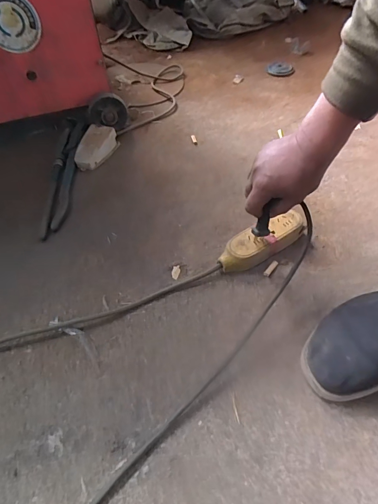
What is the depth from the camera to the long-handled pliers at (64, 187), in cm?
73.5
